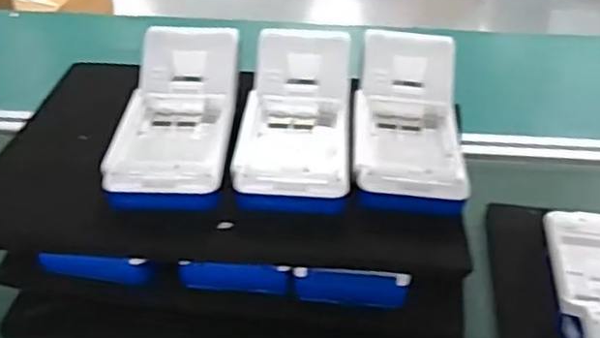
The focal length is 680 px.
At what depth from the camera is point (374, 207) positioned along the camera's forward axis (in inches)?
18.36

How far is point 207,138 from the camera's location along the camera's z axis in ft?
1.70

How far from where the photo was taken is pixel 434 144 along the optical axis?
524mm

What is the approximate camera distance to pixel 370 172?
47.9 centimetres

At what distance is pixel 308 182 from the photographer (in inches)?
18.21

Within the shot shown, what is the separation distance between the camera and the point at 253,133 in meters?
0.52

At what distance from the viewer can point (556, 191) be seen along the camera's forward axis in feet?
4.50

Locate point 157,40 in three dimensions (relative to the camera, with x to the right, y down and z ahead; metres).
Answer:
(-0.117, -0.106, 0.563)

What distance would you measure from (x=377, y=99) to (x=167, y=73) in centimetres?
17.2

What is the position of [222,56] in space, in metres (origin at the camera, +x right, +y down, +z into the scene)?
(-0.064, -0.093, 0.565)

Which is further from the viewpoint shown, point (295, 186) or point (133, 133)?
point (133, 133)

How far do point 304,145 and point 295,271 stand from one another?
0.312ft

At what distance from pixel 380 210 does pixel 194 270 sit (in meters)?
0.13

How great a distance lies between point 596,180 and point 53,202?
1.13m

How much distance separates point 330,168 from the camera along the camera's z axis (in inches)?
18.79

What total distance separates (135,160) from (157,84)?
0.301 ft

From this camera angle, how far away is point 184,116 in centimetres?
55.3

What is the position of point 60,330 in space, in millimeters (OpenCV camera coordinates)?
(-182, 123, 531)

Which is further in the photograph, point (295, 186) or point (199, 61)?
point (199, 61)

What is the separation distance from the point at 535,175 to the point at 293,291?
3.389ft

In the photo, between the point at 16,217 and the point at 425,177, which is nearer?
the point at 425,177
